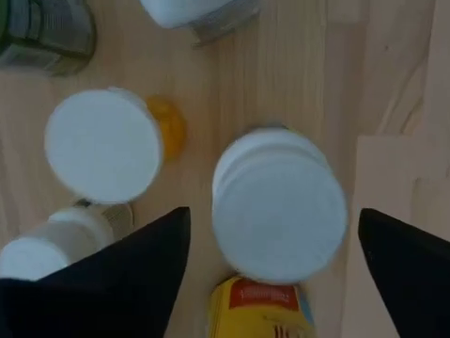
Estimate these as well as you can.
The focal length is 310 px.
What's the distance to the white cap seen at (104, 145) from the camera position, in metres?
Approx. 0.119 metres

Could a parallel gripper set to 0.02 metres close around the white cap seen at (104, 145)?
No

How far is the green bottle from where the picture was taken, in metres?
Approx. 0.120 metres

